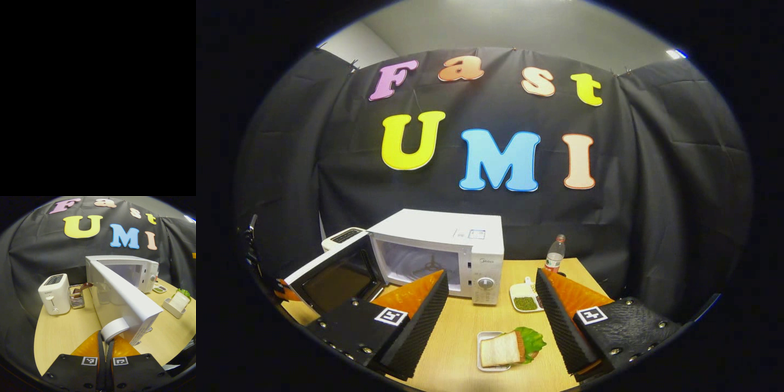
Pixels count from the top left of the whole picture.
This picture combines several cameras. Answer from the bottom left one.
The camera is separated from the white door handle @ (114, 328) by 4.3 in.
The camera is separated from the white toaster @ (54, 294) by 13.9 in.
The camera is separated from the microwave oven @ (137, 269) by 21.1 in.
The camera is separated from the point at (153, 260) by 34.5 in.
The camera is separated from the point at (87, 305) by 20.0 in.
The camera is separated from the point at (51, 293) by 13.7 in.
